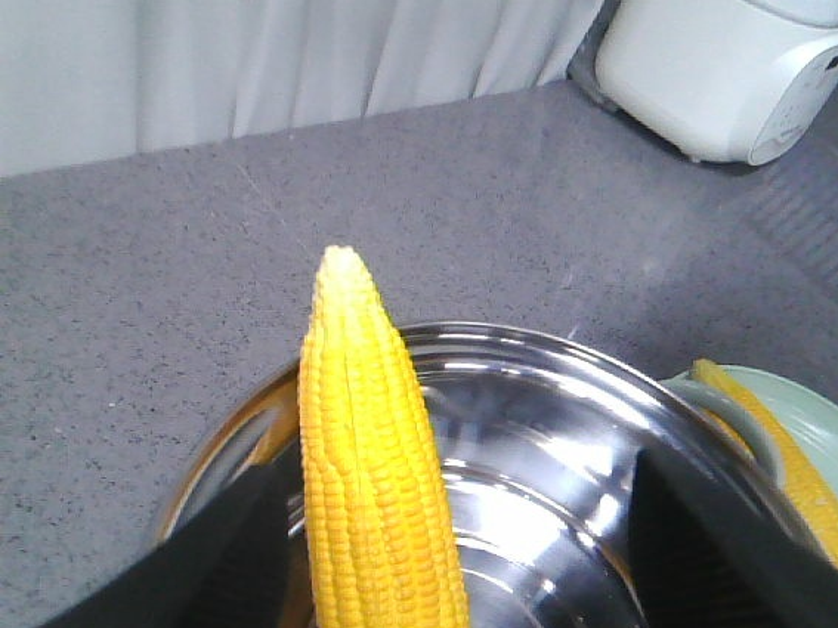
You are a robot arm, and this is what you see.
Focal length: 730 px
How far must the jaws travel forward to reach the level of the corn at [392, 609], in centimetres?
About 8.1 centimetres.
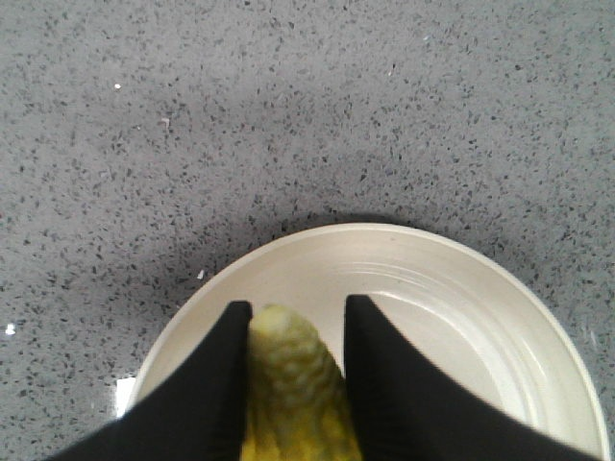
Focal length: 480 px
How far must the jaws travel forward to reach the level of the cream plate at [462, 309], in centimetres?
About 8.0 centimetres.
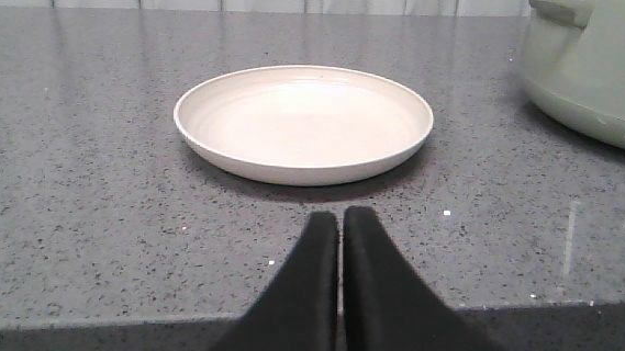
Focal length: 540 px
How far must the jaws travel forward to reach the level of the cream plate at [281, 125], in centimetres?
About 30.9 centimetres.
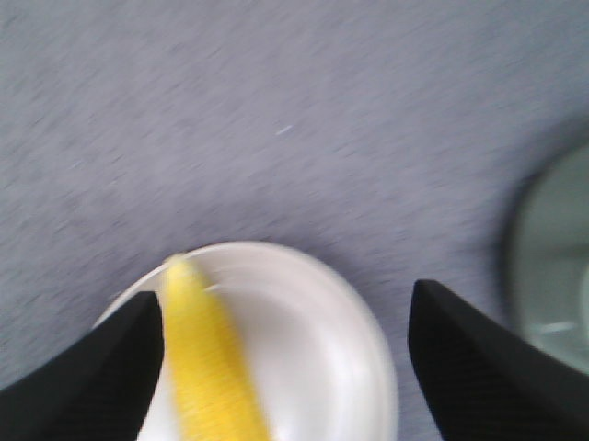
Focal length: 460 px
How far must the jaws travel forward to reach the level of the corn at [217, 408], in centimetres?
About 10.7 centimetres.
